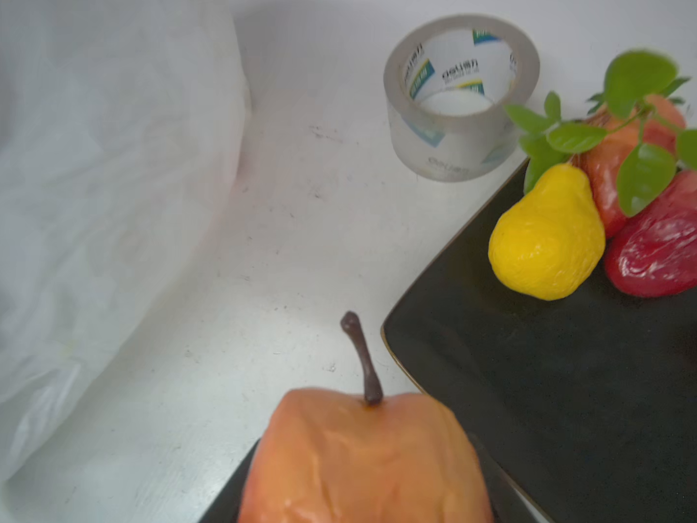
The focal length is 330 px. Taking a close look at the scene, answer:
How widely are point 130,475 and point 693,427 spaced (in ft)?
1.065

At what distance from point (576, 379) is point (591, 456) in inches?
1.39

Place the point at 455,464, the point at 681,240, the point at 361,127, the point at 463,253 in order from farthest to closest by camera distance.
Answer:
the point at 361,127
the point at 463,253
the point at 681,240
the point at 455,464

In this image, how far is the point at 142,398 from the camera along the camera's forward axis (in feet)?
0.754

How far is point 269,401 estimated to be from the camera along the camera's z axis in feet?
0.702

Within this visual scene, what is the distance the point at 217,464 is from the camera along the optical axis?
8.12 inches

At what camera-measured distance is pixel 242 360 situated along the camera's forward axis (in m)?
0.227

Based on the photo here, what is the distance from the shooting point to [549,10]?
298mm

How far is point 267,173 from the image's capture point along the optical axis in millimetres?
282

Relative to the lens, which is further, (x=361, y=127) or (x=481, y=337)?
(x=361, y=127)

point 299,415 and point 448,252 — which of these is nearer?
point 299,415

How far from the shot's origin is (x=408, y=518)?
0.061 m

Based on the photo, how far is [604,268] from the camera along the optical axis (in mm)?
200

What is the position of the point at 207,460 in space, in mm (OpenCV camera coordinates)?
(-91, 120, 208)

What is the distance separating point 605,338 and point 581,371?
0.023 meters

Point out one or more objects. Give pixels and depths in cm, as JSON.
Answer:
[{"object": "apple", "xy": [360, 451], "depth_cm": 6.7}, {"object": "black tray", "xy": [590, 410], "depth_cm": 18.0}]

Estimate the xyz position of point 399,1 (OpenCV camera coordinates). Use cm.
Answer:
(5.2, -24.9, 33.6)

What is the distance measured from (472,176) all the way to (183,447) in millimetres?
266
